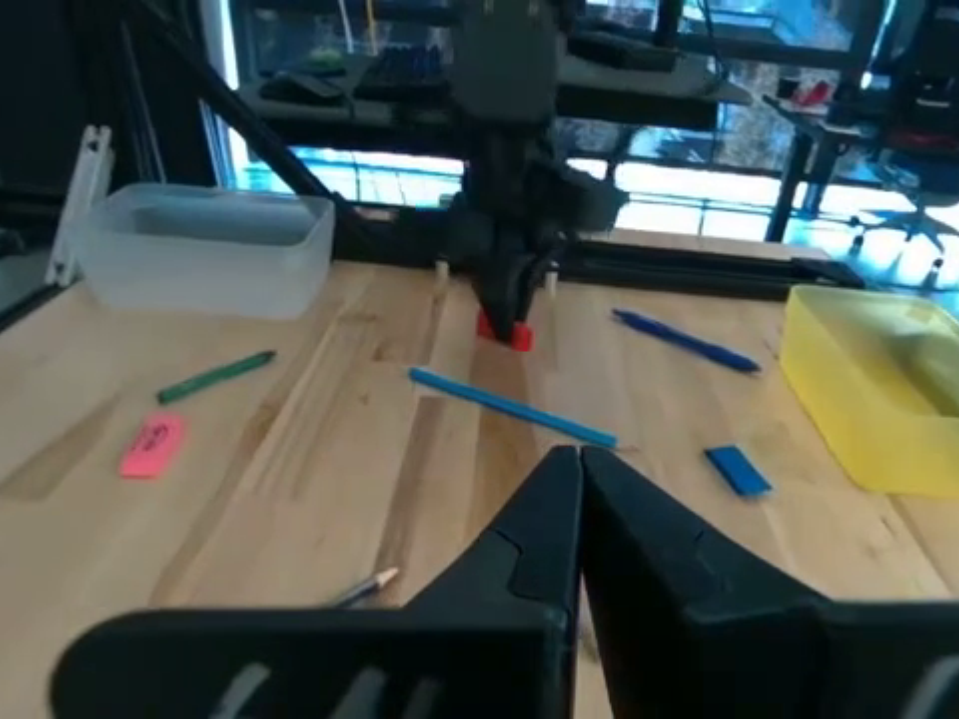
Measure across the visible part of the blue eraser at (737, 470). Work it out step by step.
Physical size ≈ 4.2 cm
Endpoints: (718, 447), (758, 495)
Apparent size = √((758 − 718)² + (495 − 447)²) = 62 px
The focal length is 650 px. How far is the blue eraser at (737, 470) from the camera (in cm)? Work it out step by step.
Depth = focal length × physical size / apparent size = 650 × 4.2 / 62 = 44.0 cm
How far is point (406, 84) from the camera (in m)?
1.011
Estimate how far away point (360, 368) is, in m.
0.488
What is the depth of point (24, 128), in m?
2.308
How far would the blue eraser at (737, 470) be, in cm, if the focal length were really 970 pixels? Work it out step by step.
Depth = focal length × physical size / apparent size = 970 × 4.2 / 62 = 65.7 cm
